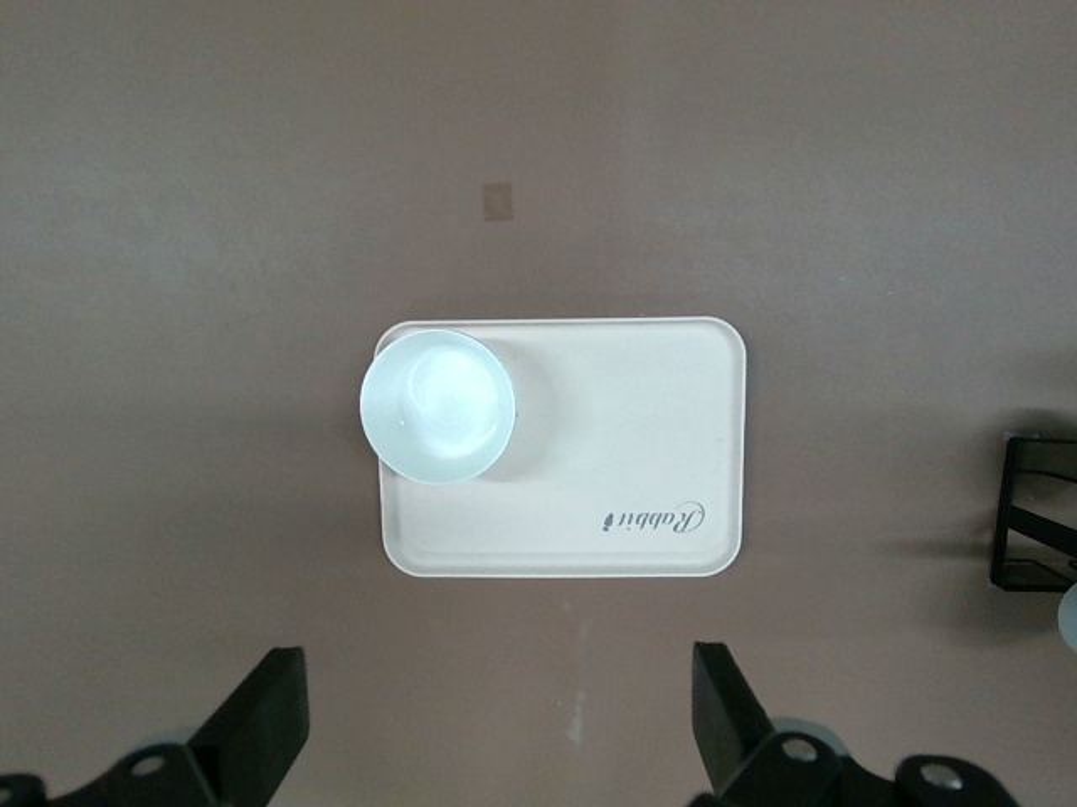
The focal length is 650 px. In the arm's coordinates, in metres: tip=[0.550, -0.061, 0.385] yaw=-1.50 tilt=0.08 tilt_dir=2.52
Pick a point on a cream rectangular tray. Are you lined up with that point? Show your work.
Cream rectangular tray: at (615, 479)
Going straight down, the gripper lands at: (555, 416)
Offset right in the image ~ 0.050 m
Offset up in the image ~ -0.055 m
Image right, in the arm's axes = (cos(yaw), sin(yaw)) = (cos(-1.50), sin(-1.50)) = (0.071, -0.997)
Image up, in the arm's axes = (-sin(yaw), cos(yaw)) = (0.997, 0.071)
Move = offset right * image right + offset up * image up = 0.050 * (0.071, -0.997) + (-0.055) * (0.997, 0.071) = (-0.051, -0.054) m
Goal = tip + move = (0.550, -0.061) + (-0.051, -0.054) = (0.499, -0.115) m
Distance to move = sqrt((-0.051)**2 + (-0.054)**2) = 0.074 m
Lined up (within 0.02 m)? 0.074 >= 0.02, so no
